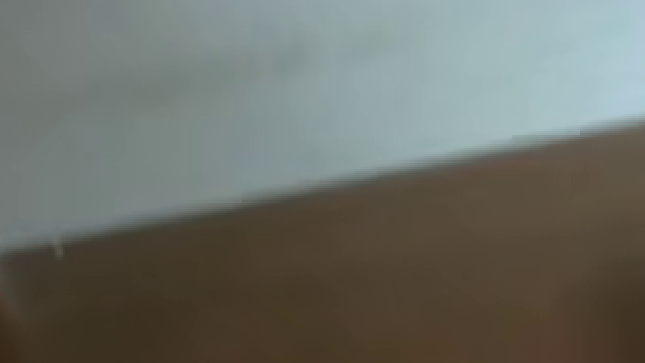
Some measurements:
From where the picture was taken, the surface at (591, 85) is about 23 inches away.
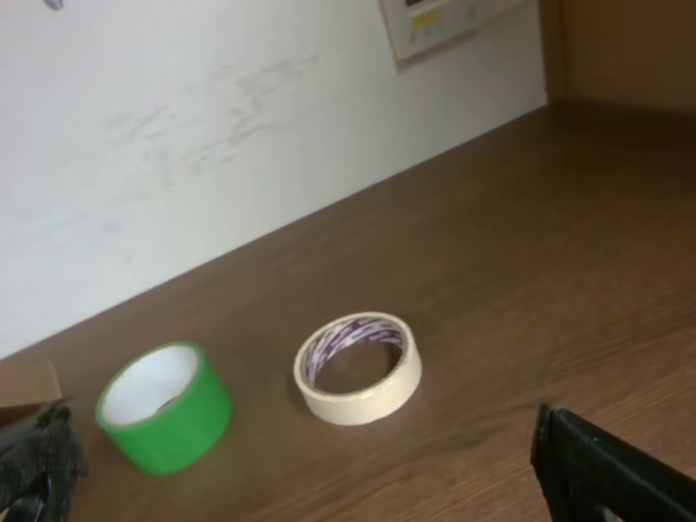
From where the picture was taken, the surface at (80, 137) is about 20 inches away.
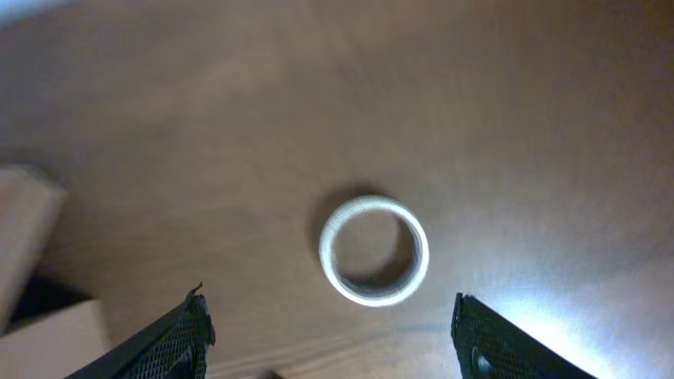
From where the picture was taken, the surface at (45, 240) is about 13 inches away.
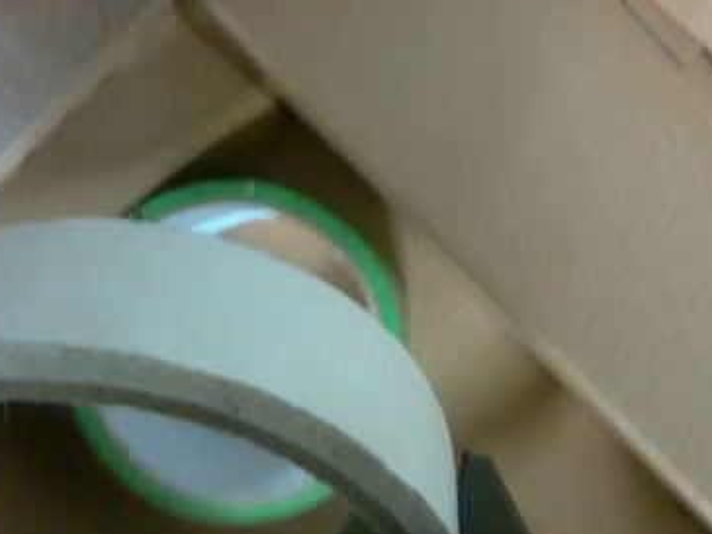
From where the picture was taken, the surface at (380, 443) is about 3 inches away.
